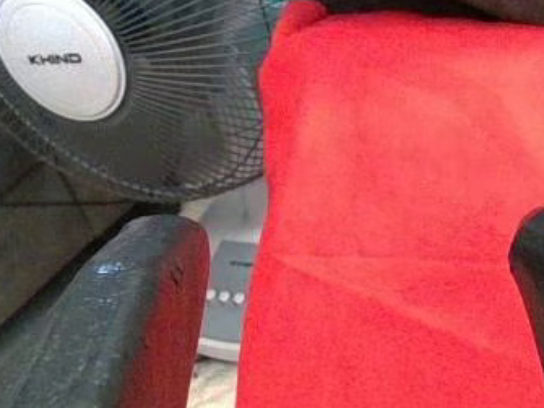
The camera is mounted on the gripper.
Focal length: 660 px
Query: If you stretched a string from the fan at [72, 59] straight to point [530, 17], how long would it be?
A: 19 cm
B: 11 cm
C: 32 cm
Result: C
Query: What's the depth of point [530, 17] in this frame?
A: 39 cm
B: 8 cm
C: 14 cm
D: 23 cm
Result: D
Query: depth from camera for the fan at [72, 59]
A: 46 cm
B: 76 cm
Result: A
